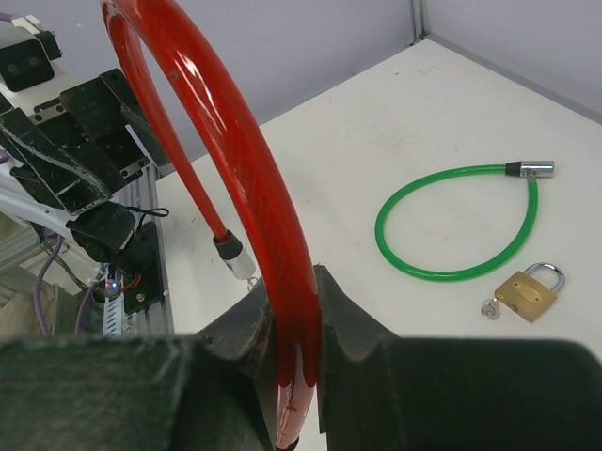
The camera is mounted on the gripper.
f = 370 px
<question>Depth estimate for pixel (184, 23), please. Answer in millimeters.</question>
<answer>Somewhere near 80 mm.</answer>
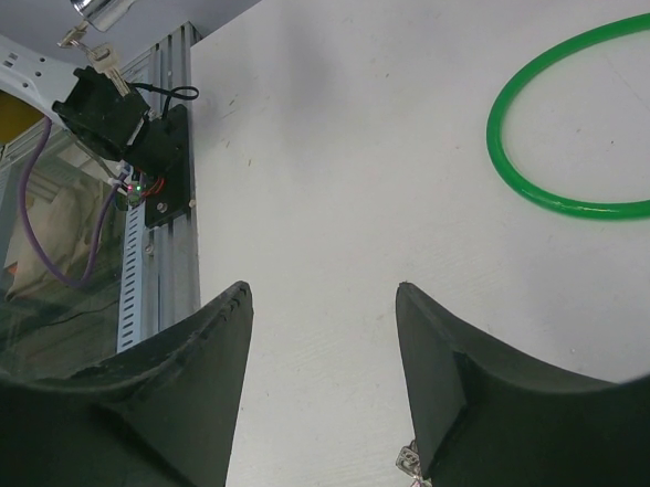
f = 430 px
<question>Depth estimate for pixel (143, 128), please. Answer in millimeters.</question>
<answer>Somewhere near 539 mm.</answer>
